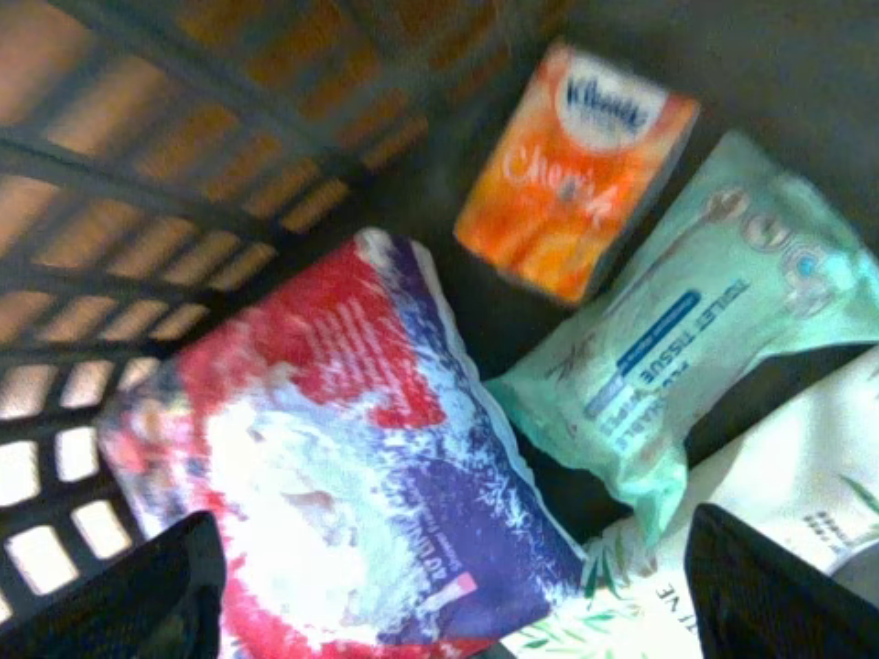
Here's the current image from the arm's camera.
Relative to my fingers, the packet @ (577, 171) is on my right.
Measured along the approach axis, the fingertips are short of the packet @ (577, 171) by 12.7 cm.
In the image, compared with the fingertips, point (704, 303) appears higher.
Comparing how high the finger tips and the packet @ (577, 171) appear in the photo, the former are lower.
